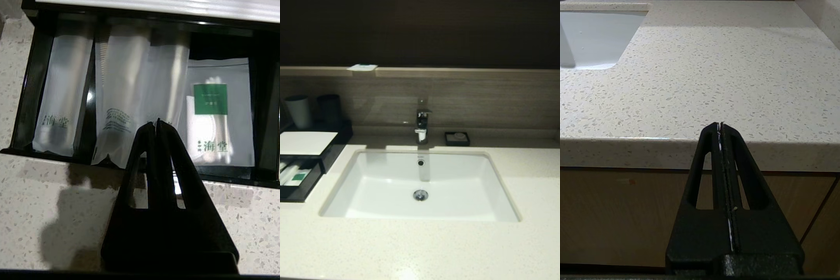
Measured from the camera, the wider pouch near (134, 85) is twenty-two centimetres away.
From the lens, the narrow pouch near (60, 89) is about twenty-two centimetres away.
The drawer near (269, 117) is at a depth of twenty-one centimetres.
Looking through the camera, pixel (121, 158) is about nineteen centimetres away.
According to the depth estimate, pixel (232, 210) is twenty-three centimetres from the camera.
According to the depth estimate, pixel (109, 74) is twenty-two centimetres from the camera.
